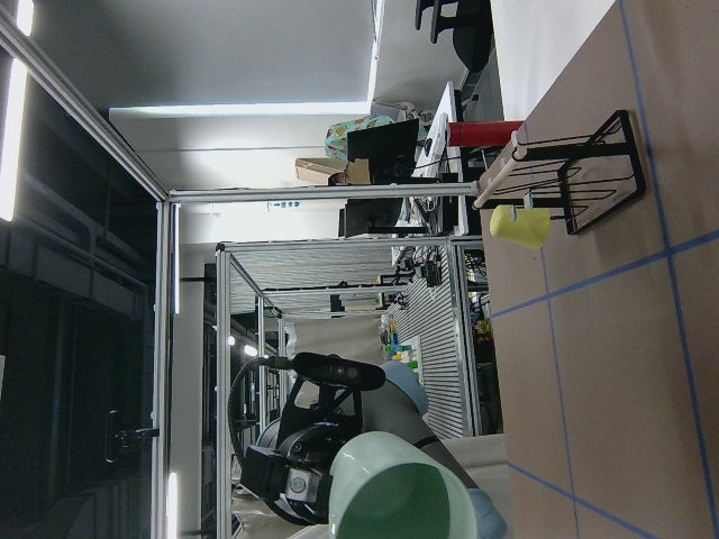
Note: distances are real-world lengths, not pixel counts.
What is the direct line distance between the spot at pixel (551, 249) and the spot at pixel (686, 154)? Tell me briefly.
Roughly 426 mm in a straight line.
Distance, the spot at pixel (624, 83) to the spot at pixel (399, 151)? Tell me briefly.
Roughly 1620 mm.
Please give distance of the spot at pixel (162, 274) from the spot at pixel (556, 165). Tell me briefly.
It comes to 1025 mm.
